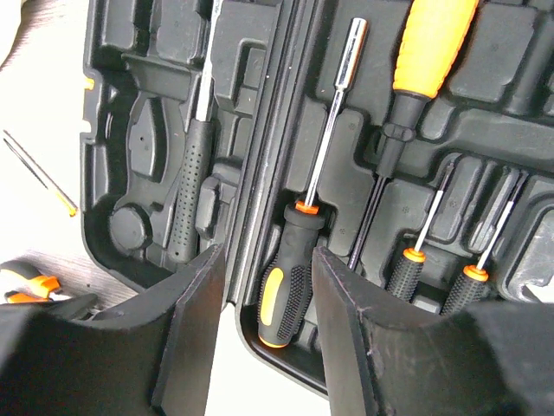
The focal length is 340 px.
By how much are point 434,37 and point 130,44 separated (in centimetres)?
18.6

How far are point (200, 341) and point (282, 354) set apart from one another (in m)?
0.14

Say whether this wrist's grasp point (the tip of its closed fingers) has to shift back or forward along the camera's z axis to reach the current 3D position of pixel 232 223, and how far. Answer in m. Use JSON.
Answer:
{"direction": "forward", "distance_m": 0.062}

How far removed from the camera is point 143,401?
0.06 metres

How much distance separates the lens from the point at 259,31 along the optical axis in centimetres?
18.6

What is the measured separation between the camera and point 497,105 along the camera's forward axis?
0.15m

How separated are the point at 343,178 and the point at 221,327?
165 millimetres

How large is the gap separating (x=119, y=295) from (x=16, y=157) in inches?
7.19

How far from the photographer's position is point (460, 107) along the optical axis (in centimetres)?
16.6

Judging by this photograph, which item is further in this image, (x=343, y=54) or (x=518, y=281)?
(x=343, y=54)

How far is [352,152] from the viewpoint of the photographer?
0.595 ft

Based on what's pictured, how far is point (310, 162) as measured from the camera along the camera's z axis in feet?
0.63

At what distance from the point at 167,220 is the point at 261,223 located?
8.3 cm

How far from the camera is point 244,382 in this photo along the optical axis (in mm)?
280

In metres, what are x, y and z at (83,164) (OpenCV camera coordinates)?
(-0.143, -0.036, 0.255)

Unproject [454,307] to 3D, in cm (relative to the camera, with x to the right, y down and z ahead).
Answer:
(9.3, 4.9, 17.2)

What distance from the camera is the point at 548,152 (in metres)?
0.16

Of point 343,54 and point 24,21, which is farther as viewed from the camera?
point 24,21

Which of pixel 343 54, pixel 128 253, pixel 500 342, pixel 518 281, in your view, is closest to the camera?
pixel 500 342

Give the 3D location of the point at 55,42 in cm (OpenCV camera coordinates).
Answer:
(-18.6, -14.6, 29.0)

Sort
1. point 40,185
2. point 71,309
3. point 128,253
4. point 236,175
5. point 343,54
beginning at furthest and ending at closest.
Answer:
1. point 40,185
2. point 71,309
3. point 128,253
4. point 236,175
5. point 343,54

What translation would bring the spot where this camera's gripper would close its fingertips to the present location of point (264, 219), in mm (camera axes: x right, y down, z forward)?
(-3, -13, 56)

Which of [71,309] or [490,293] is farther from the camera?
[71,309]

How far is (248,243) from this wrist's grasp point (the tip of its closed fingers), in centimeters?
6.5

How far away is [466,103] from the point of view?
0.16 meters

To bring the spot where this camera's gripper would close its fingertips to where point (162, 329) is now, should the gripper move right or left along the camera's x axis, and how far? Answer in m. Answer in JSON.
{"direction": "left", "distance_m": 0.020}

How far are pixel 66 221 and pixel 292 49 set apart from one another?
282 millimetres
